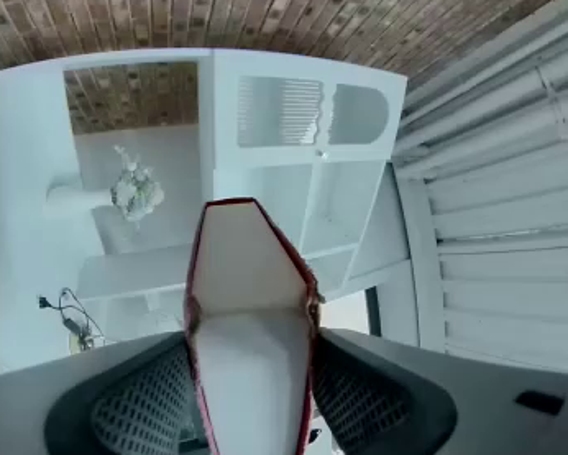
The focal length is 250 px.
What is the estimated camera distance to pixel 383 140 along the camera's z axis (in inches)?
34.37

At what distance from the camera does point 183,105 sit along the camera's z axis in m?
1.111

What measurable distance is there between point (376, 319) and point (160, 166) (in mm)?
2176

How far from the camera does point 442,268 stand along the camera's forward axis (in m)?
1.902

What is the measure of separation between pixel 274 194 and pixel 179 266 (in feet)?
1.693

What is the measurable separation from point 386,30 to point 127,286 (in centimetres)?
142.3

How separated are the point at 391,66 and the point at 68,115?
4.792ft

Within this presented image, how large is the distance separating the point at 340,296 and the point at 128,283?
4.144 ft

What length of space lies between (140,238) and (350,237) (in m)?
1.031

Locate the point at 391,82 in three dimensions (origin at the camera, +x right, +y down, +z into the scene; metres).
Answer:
(0.384, -0.492, 0.759)

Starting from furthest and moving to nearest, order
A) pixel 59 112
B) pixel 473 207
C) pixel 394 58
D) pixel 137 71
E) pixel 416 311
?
pixel 416 311 → pixel 473 207 → pixel 394 58 → pixel 137 71 → pixel 59 112

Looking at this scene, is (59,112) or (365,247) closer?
(59,112)

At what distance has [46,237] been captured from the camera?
520 millimetres

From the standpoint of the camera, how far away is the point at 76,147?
1.020m

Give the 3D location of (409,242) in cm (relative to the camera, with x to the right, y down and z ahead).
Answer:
(96.7, 12.0, 184.3)

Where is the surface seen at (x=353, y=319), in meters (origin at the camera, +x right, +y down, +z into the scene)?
(0.639, 0.833, 2.188)

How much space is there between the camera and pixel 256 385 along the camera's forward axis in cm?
8.6

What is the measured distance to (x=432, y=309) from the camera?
1865 mm

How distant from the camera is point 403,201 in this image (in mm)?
1843

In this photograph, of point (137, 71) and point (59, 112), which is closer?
point (59, 112)

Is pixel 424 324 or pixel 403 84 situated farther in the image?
pixel 424 324

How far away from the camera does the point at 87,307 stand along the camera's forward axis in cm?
73.2

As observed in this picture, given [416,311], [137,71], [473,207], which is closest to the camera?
[137,71]
